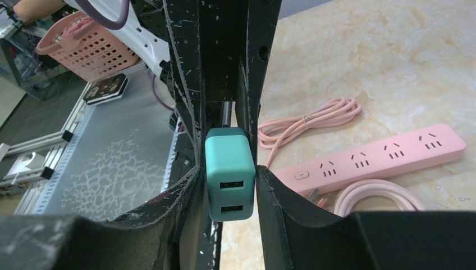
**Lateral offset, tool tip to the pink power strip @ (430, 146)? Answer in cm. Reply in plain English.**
Approximately 23.8 cm right.

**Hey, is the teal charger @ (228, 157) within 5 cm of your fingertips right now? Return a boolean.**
true

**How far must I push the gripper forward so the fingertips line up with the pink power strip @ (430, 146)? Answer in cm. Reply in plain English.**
9.8 cm.

